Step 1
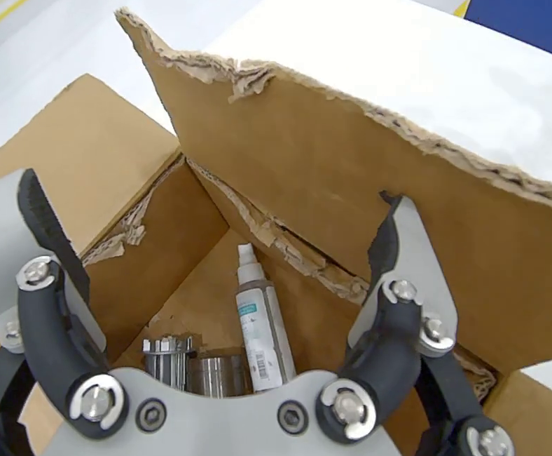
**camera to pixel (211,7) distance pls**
About 1491 mm.

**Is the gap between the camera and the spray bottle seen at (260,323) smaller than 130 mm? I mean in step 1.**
No.

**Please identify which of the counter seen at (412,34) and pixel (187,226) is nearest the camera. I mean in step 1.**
Pixel (187,226).

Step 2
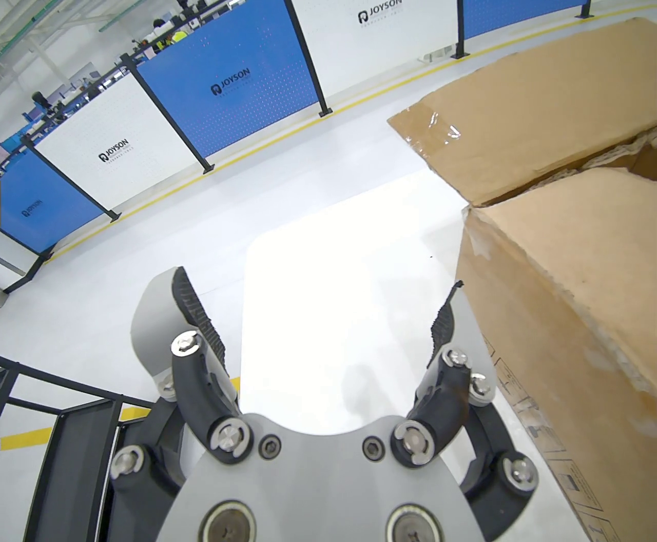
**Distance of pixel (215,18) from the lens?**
About 1824 mm.

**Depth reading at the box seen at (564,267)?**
About 118 mm.

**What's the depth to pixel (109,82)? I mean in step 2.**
About 2042 mm.

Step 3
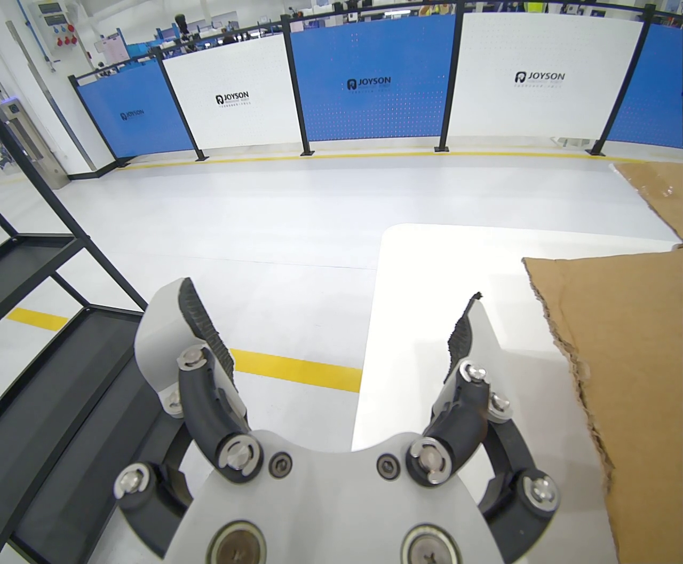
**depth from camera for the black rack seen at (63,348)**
About 857 mm.

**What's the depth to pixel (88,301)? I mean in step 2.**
About 1997 mm.

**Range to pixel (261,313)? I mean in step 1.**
About 313 mm.

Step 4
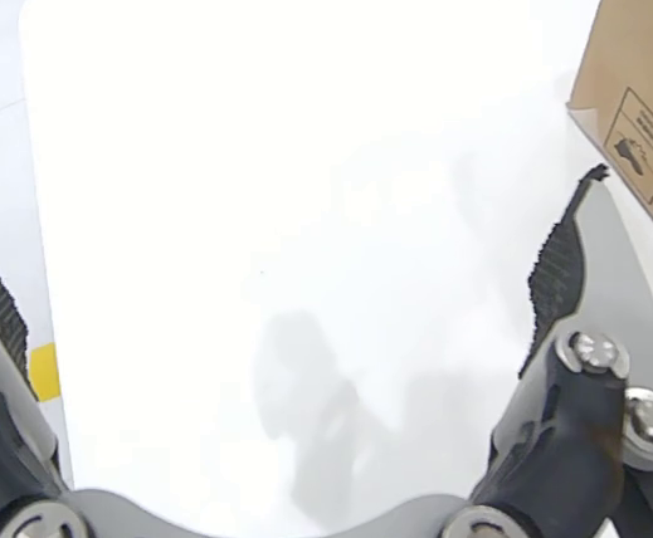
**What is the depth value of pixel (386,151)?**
About 307 mm.

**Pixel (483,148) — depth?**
About 300 mm.

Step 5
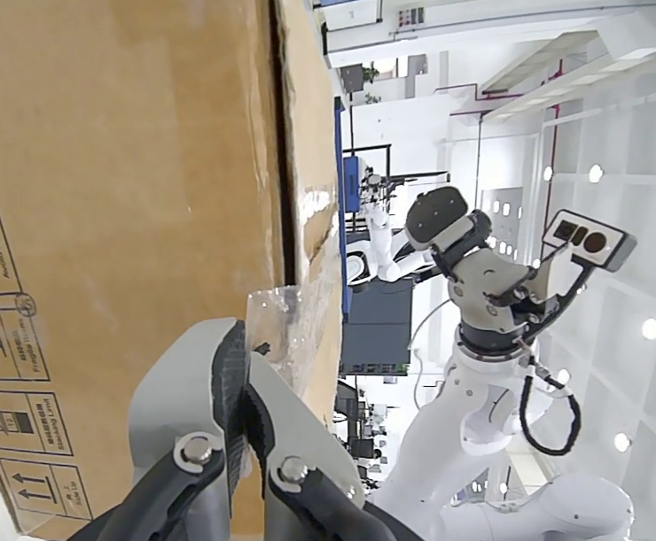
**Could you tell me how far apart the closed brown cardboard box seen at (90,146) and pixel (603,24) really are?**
About 6251 mm.

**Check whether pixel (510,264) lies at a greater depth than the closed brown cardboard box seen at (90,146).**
Yes.

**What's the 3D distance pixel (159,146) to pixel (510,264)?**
About 338 mm.

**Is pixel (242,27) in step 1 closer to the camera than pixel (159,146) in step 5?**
No.

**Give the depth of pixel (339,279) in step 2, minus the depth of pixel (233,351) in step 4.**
79 mm.

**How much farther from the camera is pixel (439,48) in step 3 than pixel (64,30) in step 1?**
370 mm.

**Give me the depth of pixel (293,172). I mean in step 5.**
About 146 mm.

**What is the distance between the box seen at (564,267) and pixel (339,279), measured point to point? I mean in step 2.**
About 264 mm.

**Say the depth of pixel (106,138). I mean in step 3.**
About 3207 mm.

